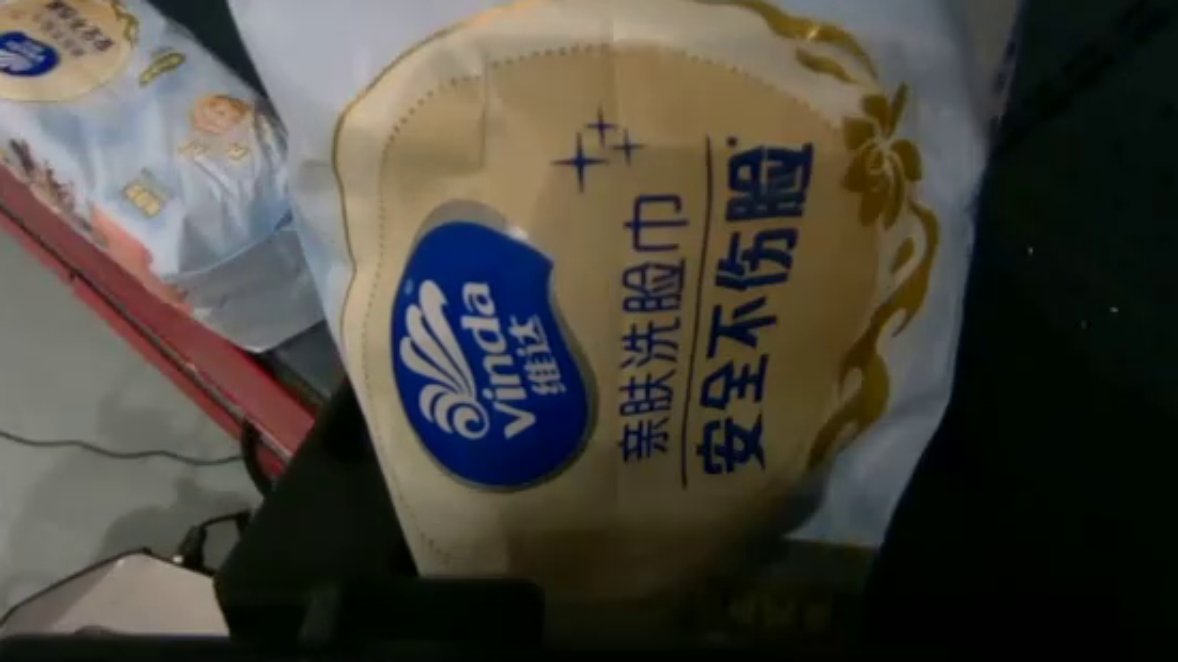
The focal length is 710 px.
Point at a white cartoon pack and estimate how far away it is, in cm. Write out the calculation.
Pixel: (80, 86)
Endpoints: (33, 191), (174, 22)
Apparent size = sqrt((174 - 33)**2 + (191 - 22)**2) = 220 px
Actual size ~ 8.3 cm
Depth = focal length * actual size / apparent size = 710 * 8.3 / 220 = 26.8 cm
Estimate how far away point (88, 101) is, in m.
0.25
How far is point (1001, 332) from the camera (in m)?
0.39
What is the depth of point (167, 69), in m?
0.26
